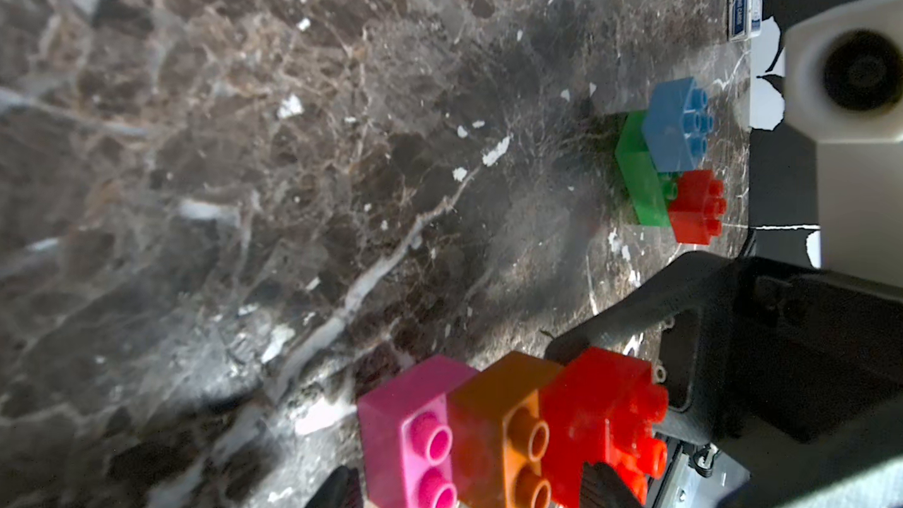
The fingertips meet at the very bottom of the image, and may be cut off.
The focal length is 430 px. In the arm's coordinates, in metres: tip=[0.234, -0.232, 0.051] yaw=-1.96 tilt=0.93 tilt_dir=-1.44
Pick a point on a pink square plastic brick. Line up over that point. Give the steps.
Pink square plastic brick: at (403, 451)
Where the gripper would land: (406, 450)
Offset right in the image ≈ -0.001 m
Offset up in the image ≈ 0.001 m
Image right, in the arm's axes = (cos(yaw), sin(yaw)) = (cos(-1.96), sin(-1.96)) = (-0.379, -0.925)
Image up, in the arm's axes = (-sin(yaw), cos(yaw)) = (0.925, -0.379)
Move = offset right · image right + offset up · image up = -0.001 · (-0.379, -0.925) + 0.001 · (0.925, -0.379) = (0.001, 0.001) m
New position = tip + move = (0.234, -0.232) + (0.001, 0.001) = (0.235, -0.231) m
Length of the move = √(0.001² + 0.001²) = 0.001 m
Lined up before the move (within 0.02 m)? 0.001 < 0.02, so yes
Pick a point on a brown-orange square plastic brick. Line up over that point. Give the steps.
Brown-orange square plastic brick: at (496, 440)
Where the gripper would land: (406, 450)
Offset right in the image ≈ 0.011 m
Offset up in the image ≈ 0.005 m
Image right, in the arm's axes = (cos(yaw), sin(yaw)) = (cos(-1.96), sin(-1.96)) = (-0.379, -0.925)
Image up, in the arm's axes = (-sin(yaw), cos(yaw)) = (0.925, -0.379)
Move = offset right · image right + offset up · image up = 0.011 · (-0.379, -0.925) + 0.005 · (0.925, -0.379) = (0.000, -0.012) m
New position = tip + move = (0.234, -0.232) + (0.000, -0.012) = (0.234, -0.244) m
Length of the move = √(0.000² + (-0.012)²) = 0.012 m
Lined up before the move (within 0.02 m)? 0.012 < 0.02, so yes
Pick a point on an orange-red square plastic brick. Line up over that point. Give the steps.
Orange-red square plastic brick: at (597, 418)
Where the gripper would land: (406, 450)
Offset right in the image ≈ 0.024 m
Offset up in the image ≈ 0.011 m
Image right, in the arm's axes = (cos(yaw), sin(yaw)) = (cos(-1.96), sin(-1.96)) = (-0.379, -0.925)
Image up, in the arm's axes = (-sin(yaw), cos(yaw)) = (0.925, -0.379)
Move = offset right · image right + offset up · image up = 0.024 · (-0.379, -0.925) + 0.011 · (0.925, -0.379) = (0.001, -0.026) m
New position = tip + move = (0.234, -0.232) + (0.001, -0.026) = (0.235, -0.258) m
Length of the move = √(0.001² + (-0.026)²) = 0.026 m
Lined up before the move (within 0.02 m)? 0.026 ≥ 0.02, so no
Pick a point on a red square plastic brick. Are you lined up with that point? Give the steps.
Red square plastic brick: at (696, 205)
Where the gripper would land: (406, 450)
Offset right in the image ≈ 0.211 m
Offset up in the image ≈ 0.061 m
Image right, in the arm's axes = (cos(yaw), sin(yaw)) = (cos(-1.96), sin(-1.96)) = (-0.379, -0.925)
Image up, in the arm's axes = (-sin(yaw), cos(yaw)) = (0.925, -0.379)
Move = offset right · image right + offset up · image up = 0.211 · (-0.379, -0.925) + 0.061 · (0.925, -0.379) = (-0.024, -0.218) m
New position = tip + move = (0.234, -0.232) + (-0.024, -0.218) = (0.210, -0.450) m
Length of the move = √((-0.024)² + (-0.218)²) = 0.219 m
Lined up (within 0.02 m)? 0.219 ≥ 0.02, so no
